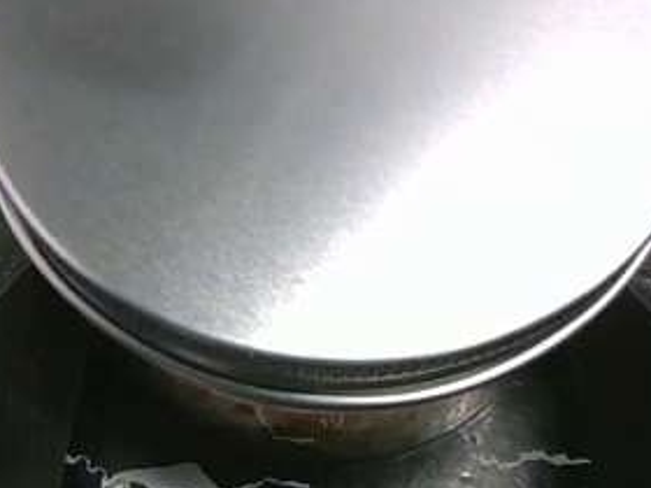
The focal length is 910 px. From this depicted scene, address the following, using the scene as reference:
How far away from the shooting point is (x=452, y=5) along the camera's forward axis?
96 millimetres

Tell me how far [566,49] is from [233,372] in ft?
0.158

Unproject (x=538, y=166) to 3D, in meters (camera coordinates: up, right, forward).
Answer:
(0.008, 0.021, 0.090)

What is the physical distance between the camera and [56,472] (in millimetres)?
122

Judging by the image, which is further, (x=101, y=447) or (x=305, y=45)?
(x=101, y=447)

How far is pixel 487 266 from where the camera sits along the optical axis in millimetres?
86

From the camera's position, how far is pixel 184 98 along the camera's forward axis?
9.2 cm

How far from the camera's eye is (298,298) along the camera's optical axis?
8.5cm

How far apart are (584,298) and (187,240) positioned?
0.128 feet

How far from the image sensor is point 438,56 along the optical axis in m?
0.094

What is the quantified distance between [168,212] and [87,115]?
0.014 metres

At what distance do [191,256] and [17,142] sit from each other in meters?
0.021

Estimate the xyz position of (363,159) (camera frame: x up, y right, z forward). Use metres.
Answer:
(0.009, 0.004, 0.090)

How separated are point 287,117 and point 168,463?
0.247 feet

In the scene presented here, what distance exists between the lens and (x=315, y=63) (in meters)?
0.094

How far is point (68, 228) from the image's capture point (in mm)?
87

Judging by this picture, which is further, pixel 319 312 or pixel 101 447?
pixel 101 447

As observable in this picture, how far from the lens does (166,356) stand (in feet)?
0.306

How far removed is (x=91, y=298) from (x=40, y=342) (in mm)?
25

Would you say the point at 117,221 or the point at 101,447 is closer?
the point at 117,221

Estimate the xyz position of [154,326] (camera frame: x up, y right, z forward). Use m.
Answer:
(-0.007, -0.016, 0.086)
